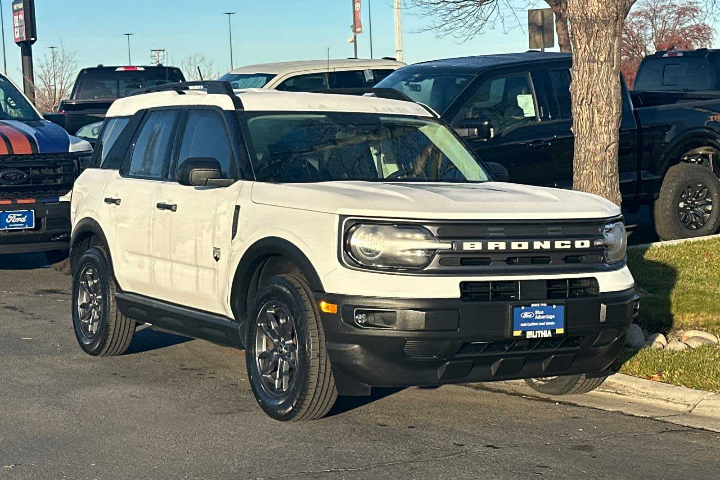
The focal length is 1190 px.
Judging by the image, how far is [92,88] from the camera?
1948cm

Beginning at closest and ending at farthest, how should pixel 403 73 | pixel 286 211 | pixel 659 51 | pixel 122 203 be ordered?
pixel 286 211 < pixel 122 203 < pixel 403 73 < pixel 659 51

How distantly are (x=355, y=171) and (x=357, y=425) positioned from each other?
156cm

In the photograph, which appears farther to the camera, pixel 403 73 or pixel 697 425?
pixel 403 73

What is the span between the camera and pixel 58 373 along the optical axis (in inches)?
304

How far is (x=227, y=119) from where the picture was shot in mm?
7074

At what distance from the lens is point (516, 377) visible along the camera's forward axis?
6098 mm

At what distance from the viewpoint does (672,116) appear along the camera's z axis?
12.8 meters

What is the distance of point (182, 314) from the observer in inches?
285

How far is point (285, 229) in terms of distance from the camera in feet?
20.5

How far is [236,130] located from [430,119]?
1.46m

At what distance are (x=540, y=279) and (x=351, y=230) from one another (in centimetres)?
98

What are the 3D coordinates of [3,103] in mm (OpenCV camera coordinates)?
(-3870, -1477, 12906)

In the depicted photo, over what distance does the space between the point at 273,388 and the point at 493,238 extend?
1477mm

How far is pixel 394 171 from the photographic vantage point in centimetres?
721

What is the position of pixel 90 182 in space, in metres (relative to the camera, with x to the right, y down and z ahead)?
(-1.92, -0.41, 8.48)

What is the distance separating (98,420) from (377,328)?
1720mm

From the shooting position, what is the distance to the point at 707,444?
597 centimetres

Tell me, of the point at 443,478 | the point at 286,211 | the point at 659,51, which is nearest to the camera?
the point at 443,478

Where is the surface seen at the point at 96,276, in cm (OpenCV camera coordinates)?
(-182, 25, 823)

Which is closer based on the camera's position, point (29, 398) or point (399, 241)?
point (399, 241)

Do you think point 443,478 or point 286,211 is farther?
point 286,211

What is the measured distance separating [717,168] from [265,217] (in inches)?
320
